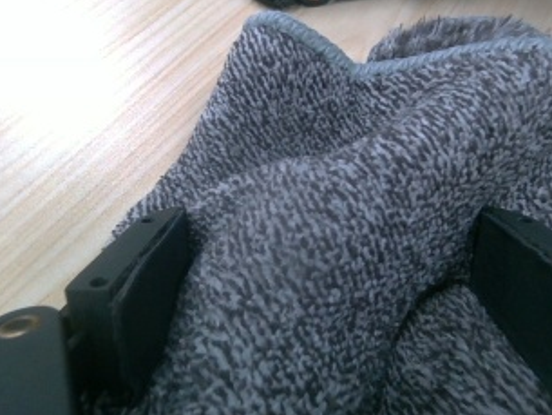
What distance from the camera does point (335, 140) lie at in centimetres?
11.2

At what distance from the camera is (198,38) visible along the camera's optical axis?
0.535ft

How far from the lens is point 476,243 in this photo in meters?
0.085

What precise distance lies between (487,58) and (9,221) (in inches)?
5.55

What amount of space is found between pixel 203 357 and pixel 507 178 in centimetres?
7.7

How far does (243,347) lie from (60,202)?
3.43 inches

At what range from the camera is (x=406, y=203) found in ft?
0.252

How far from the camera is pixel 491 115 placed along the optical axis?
0.082m

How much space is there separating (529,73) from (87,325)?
102mm

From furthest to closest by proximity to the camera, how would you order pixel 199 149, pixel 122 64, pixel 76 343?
pixel 122 64, pixel 199 149, pixel 76 343

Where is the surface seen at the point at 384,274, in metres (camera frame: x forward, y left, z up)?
(0.077, -0.022, -0.013)

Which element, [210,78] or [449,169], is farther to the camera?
[210,78]

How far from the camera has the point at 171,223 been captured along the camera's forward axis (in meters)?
0.085

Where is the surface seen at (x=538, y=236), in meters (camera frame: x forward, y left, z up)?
(0.073, -0.050, -0.006)

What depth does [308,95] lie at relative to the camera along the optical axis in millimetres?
108

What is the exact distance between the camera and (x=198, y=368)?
7.1 centimetres

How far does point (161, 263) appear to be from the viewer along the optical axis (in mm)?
77

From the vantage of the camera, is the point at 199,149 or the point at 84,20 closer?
the point at 199,149

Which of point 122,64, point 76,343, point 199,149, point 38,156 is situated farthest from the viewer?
point 122,64

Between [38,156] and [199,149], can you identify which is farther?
[38,156]

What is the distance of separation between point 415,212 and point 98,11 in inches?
6.56

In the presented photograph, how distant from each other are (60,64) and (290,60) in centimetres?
10.5

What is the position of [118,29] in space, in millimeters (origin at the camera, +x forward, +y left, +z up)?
(167, 66, 75)
